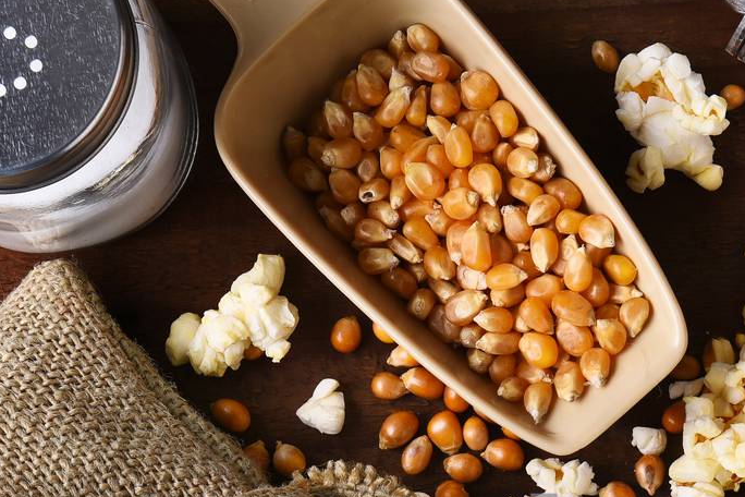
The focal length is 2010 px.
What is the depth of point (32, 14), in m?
0.42
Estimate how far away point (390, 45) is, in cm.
45.7
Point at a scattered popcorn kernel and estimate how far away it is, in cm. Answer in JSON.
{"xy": [668, 118], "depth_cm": 45.5}
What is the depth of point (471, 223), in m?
0.45
